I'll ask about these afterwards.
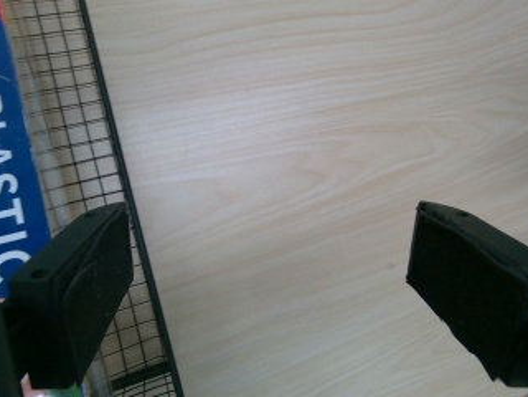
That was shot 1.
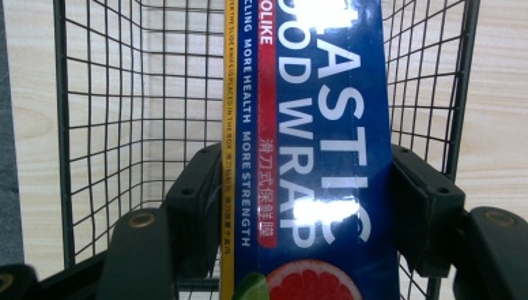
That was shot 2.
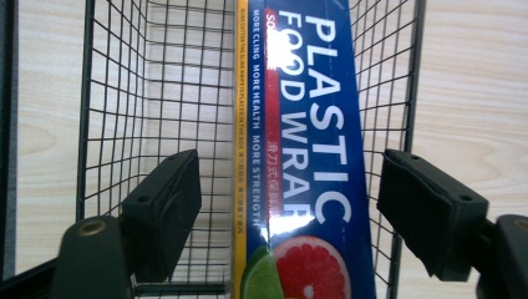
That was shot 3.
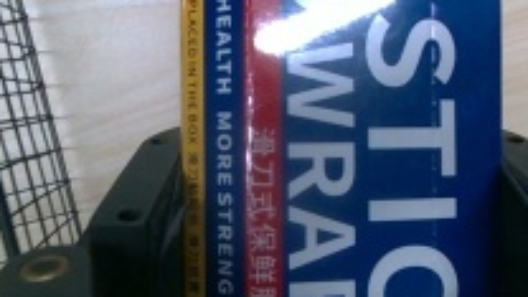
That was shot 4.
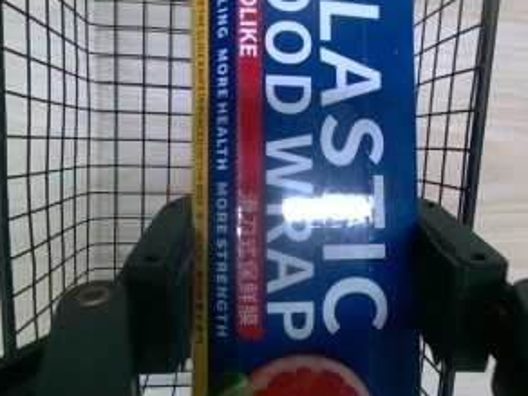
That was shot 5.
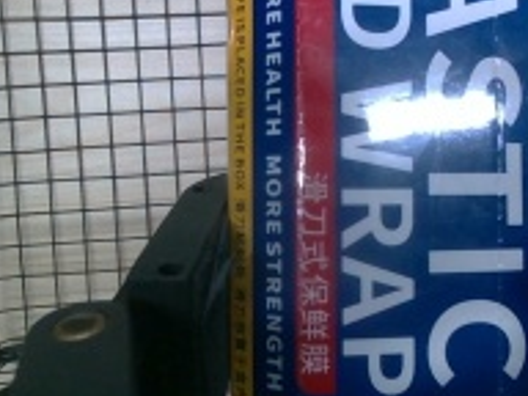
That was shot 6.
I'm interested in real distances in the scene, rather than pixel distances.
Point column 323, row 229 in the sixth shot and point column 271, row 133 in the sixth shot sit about 1.3 cm from each other.
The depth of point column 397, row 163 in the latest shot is 6.8 cm.
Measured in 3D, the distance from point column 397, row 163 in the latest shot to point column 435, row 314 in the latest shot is 1.8 cm.
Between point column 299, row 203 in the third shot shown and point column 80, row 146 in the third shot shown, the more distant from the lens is point column 80, row 146 in the third shot shown.
